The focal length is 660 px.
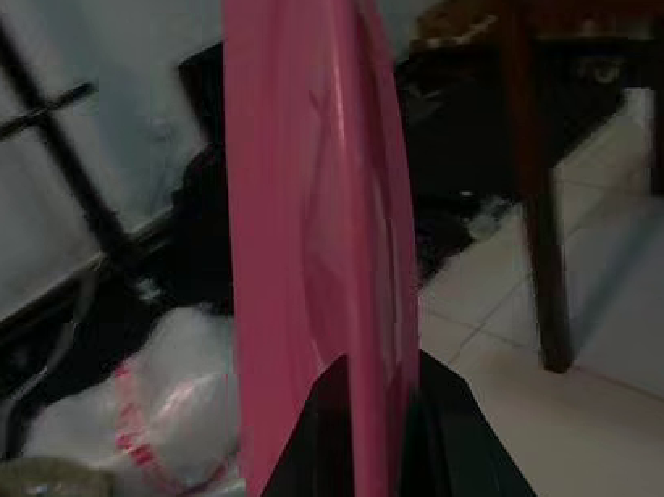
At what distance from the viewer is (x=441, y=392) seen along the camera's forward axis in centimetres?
8.7

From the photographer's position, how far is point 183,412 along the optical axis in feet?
3.09

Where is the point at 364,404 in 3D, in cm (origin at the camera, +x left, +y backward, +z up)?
(-0.3, -7.1, -1.7)

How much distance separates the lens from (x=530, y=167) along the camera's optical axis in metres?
0.89

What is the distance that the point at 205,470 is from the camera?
0.96 m

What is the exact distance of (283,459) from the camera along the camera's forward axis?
8.0 centimetres

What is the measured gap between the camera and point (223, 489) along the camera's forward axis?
0.95 meters

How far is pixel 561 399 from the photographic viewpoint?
1.06 meters

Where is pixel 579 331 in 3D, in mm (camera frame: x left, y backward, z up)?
(-441, -1183, -151)

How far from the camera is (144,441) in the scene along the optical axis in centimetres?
92.8

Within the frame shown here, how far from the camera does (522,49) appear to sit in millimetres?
822

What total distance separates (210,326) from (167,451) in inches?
8.21

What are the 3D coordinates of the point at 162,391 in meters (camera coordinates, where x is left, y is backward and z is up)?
(0.258, -0.975, -0.218)
